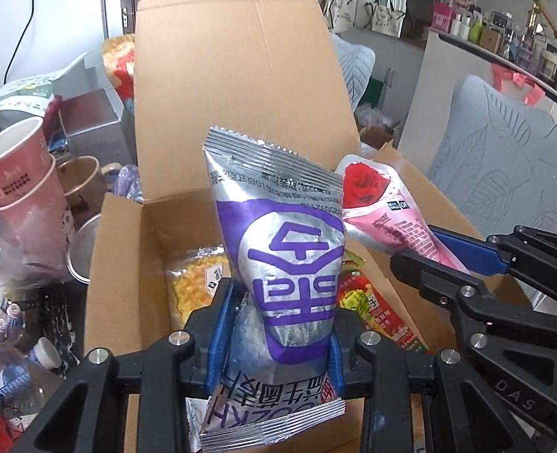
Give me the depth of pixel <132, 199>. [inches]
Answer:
Approx. 11.8 inches
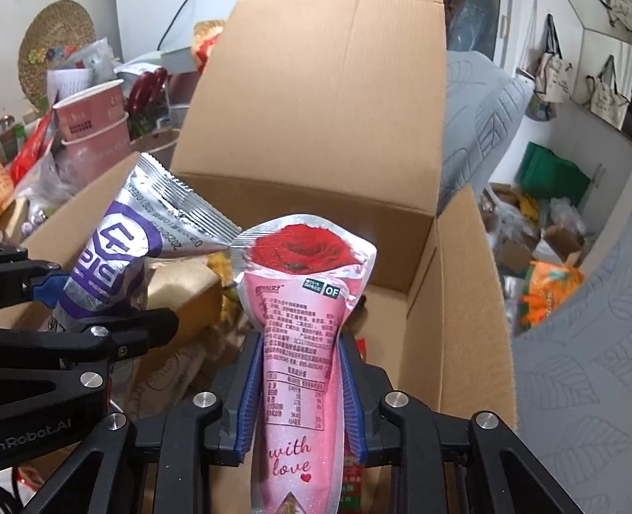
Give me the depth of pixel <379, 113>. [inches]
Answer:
Approx. 8.5 inches
